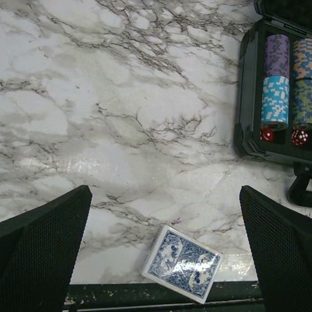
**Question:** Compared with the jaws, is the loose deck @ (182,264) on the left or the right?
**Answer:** Right

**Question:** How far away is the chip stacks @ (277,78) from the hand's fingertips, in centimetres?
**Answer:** 27.9 centimetres

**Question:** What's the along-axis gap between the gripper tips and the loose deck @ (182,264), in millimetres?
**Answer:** 20 millimetres

